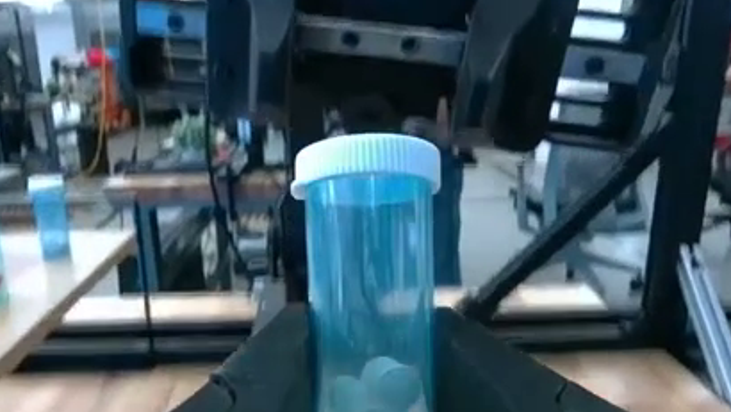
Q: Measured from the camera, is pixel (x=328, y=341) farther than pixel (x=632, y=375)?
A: Nope
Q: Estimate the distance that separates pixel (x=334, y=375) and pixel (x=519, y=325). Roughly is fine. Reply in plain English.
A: Going straight from pixel (x=334, y=375) to pixel (x=519, y=325) covers 57 cm.
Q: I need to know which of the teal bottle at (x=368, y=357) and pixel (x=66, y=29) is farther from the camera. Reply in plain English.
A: Comparing pixel (x=66, y=29) and the teal bottle at (x=368, y=357), the more distant object is pixel (x=66, y=29).
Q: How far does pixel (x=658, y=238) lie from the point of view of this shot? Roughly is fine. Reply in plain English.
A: The z-distance from the camera to pixel (x=658, y=238) is 58 cm.
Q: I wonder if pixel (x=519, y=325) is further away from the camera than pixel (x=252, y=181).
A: Nope
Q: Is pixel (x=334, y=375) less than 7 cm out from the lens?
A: Nope
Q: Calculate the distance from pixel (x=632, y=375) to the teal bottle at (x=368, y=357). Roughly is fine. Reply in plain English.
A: The segment joining pixel (x=632, y=375) and the teal bottle at (x=368, y=357) has a length of 54 cm.
